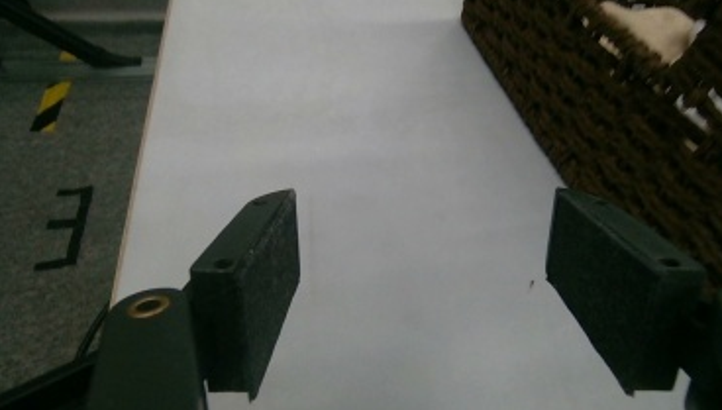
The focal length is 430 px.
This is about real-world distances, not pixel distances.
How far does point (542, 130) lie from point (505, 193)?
1.82 inches

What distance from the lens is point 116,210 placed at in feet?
2.99

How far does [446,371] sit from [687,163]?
0.12 meters

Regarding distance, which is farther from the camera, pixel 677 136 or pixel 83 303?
pixel 83 303

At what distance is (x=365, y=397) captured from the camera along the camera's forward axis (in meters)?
0.15

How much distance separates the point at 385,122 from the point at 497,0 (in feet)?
0.35

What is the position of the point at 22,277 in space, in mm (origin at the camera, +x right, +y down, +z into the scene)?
(-622, 133, 812)

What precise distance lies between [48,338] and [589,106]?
0.89 metres

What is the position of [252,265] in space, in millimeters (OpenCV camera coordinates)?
(-19, 10, 74)

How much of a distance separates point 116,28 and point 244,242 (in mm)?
1514

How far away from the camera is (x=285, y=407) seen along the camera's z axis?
0.14m

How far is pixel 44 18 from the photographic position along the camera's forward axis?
41.88 inches

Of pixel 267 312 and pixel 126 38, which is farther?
pixel 126 38

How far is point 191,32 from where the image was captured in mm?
270

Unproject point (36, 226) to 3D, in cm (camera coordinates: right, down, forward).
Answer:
(-64.8, 4.3, 87.8)

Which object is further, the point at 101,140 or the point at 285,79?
the point at 101,140

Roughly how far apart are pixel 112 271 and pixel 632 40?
2.967 feet

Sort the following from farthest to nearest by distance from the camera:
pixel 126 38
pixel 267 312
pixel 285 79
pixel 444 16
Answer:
pixel 126 38 → pixel 444 16 → pixel 285 79 → pixel 267 312

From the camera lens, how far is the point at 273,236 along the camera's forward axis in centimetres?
8.6

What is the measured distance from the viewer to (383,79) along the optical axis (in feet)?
0.84

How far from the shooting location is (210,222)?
18.6cm

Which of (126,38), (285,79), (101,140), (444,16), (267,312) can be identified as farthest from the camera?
(126,38)

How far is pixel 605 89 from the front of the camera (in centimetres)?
17.9
